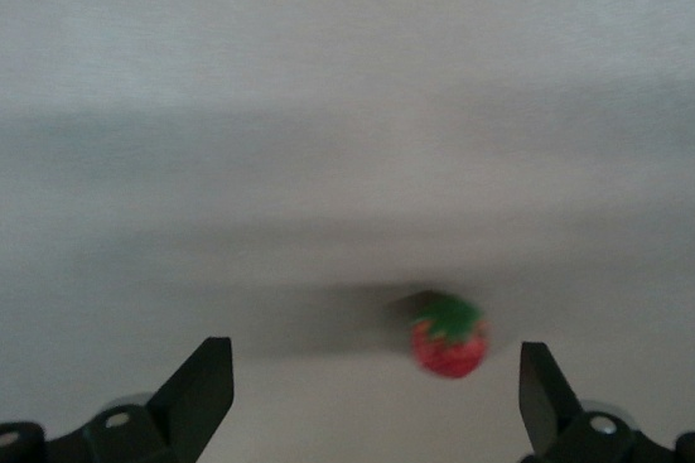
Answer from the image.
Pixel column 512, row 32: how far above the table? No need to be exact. Its height is 0 cm.
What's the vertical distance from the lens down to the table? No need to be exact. It's 20 cm up.
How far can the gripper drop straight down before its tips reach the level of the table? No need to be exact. The drop is 5 cm.
